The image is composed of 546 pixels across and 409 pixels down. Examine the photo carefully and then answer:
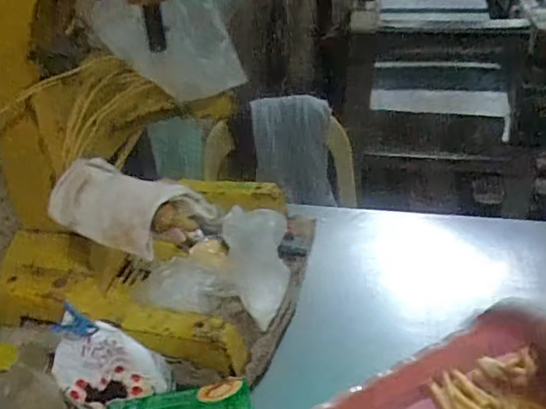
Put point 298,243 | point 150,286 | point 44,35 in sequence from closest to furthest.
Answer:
point 44,35 < point 150,286 < point 298,243

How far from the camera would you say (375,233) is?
37.59 inches

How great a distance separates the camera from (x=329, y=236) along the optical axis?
0.952m

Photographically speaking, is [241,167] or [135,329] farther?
[241,167]

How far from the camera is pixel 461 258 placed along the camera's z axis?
0.983 meters

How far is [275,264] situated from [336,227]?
0.211 m

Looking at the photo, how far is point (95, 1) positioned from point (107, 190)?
0.247 metres

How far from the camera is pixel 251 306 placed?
749mm

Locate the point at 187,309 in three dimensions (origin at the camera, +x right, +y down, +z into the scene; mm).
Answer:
(-107, 132, 669)

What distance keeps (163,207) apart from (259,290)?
263 millimetres

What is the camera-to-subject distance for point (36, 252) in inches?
29.02

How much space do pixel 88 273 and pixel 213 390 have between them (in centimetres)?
24.9

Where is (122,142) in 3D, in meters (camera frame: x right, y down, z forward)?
(-0.213, -0.087, 0.751)

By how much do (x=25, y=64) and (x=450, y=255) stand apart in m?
0.751

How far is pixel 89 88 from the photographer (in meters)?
0.665

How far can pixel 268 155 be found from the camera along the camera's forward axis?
1.471 meters

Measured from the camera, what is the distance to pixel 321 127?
1411mm

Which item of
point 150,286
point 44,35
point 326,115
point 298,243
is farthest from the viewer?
point 326,115

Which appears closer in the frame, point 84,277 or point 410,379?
point 410,379

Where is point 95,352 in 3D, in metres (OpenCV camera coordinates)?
(-0.194, 0.162, 0.578)

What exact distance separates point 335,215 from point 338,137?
1.741ft

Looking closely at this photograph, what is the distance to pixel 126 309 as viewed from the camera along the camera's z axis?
674 millimetres

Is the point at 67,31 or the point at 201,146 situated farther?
the point at 201,146
